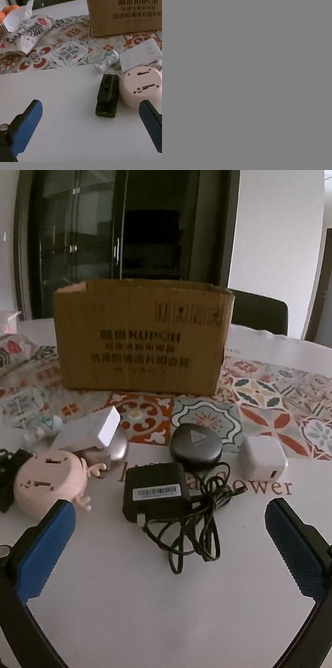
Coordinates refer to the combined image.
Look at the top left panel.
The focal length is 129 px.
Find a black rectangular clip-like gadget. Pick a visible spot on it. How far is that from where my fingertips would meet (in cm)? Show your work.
Where the fingertips would meet: pixel (90, 99), depth ≈ 13.1 cm
Black rectangular clip-like gadget: pixel (107, 95), depth ≈ 15.0 cm
Ahead = object depth - fingertip depth = 15.0 - 13.1 = 1.9 cm
Right of the fingertips ≈ 2.0 cm
Down from the fingertips ≈ 0.1 cm
Distance = sqrt(ahead^2 + right^2 + down^2) = sqrt(1.9^2 + 2.0^2 + 0.1^2) = 2.8 cm
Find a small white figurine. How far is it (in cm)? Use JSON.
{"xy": [106, 60], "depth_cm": 23.2}
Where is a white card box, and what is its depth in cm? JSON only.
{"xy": [141, 54], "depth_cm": 21.1}
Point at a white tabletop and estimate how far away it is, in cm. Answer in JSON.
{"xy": [70, 143], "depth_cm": 15.2}
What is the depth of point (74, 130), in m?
0.167
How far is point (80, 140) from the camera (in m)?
0.154
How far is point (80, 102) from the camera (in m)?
0.200
